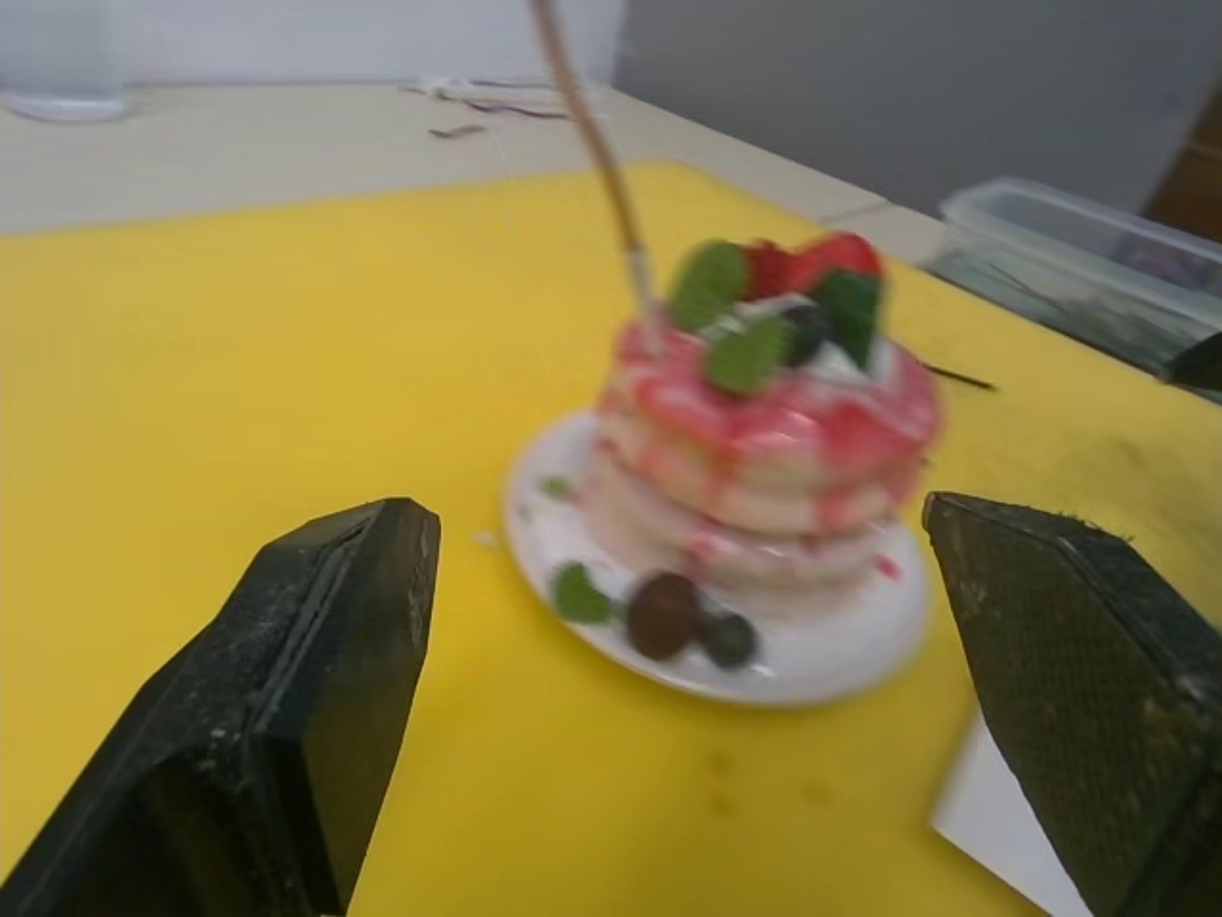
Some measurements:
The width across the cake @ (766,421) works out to 7.5 centimetres.
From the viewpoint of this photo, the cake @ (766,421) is 15.8 centimetres away.
